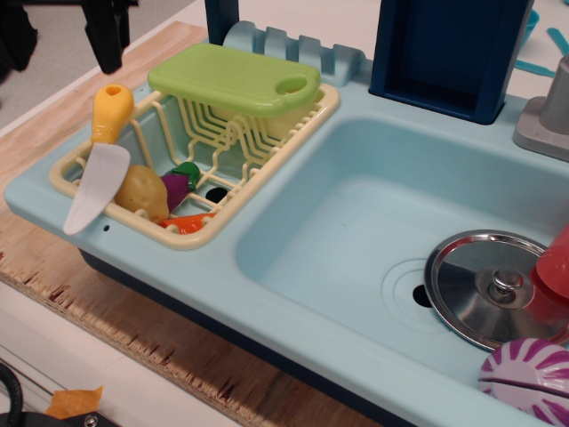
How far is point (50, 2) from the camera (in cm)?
28.4
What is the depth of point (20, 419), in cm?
26.5
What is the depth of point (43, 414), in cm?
26.6
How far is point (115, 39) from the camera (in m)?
0.29
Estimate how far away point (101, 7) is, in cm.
27.3
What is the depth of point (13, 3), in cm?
28.6
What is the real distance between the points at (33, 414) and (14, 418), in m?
0.009
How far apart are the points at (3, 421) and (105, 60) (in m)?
0.20
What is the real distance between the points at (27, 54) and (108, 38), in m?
0.06
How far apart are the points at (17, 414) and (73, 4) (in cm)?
21.1
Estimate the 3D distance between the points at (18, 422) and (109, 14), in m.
0.21
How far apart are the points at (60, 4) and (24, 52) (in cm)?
4.8
